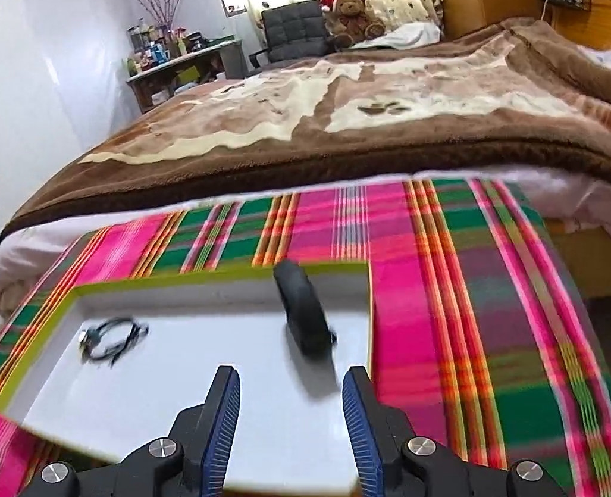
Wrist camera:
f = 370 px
<question>Checking: how far is the point at [342, 17] from my camera right now? Measure in cm. A rough figure will do.</question>
<answer>The point at [342, 17] sits about 207 cm away.</answer>
<question>Looking at this photo, what's the depth of the point at [99, 230]? Measure in cm. A rough figure will do.</question>
<answer>47 cm.</answer>
<question>Which is more close to camera, the point at [295, 277] or the point at [293, 477]?</question>
<answer>It looks like the point at [293, 477] is nearer.</answer>
<question>What's the z-distance of the point at [178, 352] from the camera? Measure in cm. A rough figure will do.</question>
<answer>It's about 25 cm away.</answer>
<question>Is the point at [503, 96] farther from the camera than the point at [69, 482]? Yes or no?</question>
<answer>Yes.</answer>
<question>Length of the straight line joining the point at [69, 482] and the point at [295, 277]? Measure in cm. A rough figure will do.</question>
<answer>That's roughly 16 cm.</answer>
<question>The point at [293, 477] from the point at [503, 96], distance? Measure in cm. A rough figure will do.</question>
<answer>Estimated: 99 cm.</answer>
